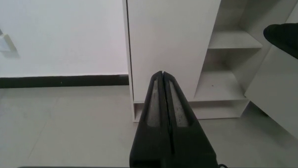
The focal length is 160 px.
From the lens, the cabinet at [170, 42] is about 0.433 m away.
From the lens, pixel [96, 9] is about 0.583 m away.
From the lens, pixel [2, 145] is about 0.578 m away.
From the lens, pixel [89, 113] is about 0.681 m away.
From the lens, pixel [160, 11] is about 0.378 m away.
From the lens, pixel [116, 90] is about 0.771 m away.
